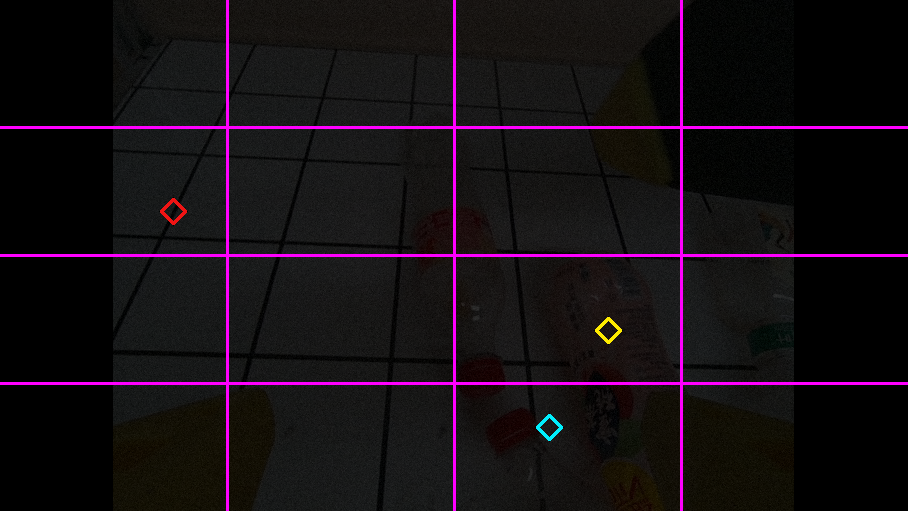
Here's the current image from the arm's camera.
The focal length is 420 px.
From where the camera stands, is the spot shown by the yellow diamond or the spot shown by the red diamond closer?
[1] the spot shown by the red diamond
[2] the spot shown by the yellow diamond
[2] the spot shown by the yellow diamond
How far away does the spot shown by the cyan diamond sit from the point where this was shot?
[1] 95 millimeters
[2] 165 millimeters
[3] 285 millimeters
[3] 285 millimeters
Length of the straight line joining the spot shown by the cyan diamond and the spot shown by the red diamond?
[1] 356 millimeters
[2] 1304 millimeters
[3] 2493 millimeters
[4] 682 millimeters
[1] 356 millimeters
